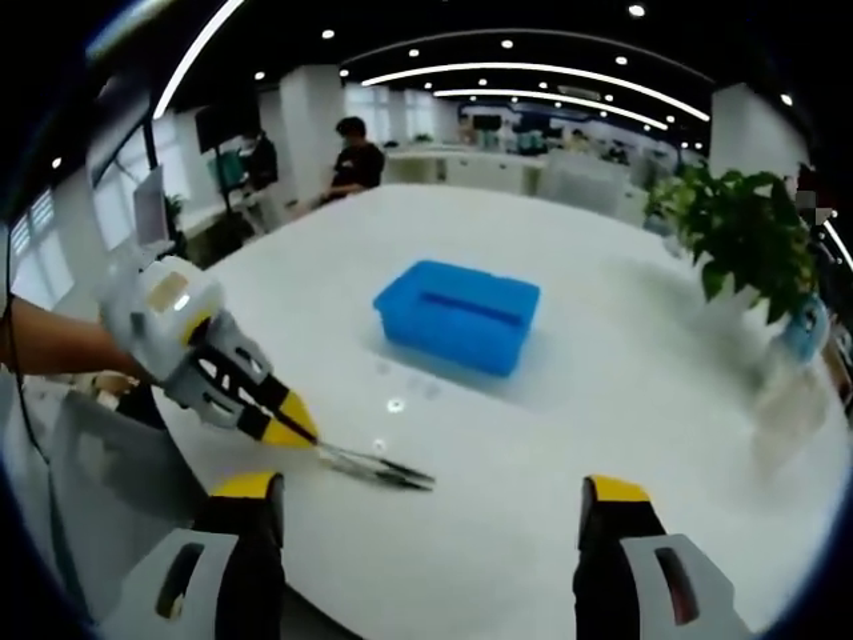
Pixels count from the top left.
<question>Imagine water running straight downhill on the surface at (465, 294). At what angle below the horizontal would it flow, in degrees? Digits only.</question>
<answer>77</answer>
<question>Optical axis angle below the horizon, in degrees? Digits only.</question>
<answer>38</answer>
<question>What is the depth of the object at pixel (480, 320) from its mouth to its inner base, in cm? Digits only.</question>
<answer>5.0</answer>
